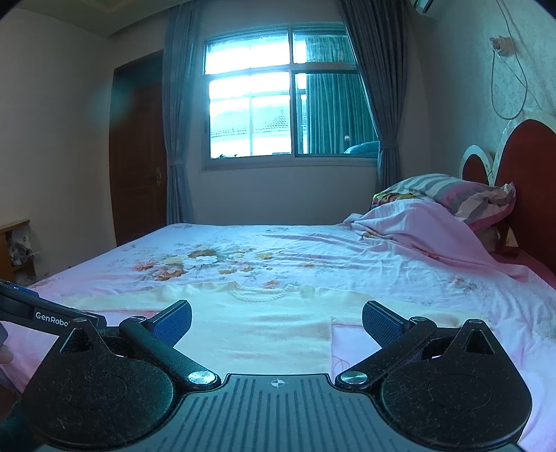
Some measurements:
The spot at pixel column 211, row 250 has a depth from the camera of 3.5ft.
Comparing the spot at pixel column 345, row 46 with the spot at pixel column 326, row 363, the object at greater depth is the spot at pixel column 345, row 46.
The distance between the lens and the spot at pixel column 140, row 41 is 6.7ft.
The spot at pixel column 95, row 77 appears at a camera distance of 6.7ft.
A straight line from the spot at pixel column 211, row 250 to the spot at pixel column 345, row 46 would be 7.5ft long.
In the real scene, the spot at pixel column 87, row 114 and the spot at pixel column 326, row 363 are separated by 10.5ft, point to point.
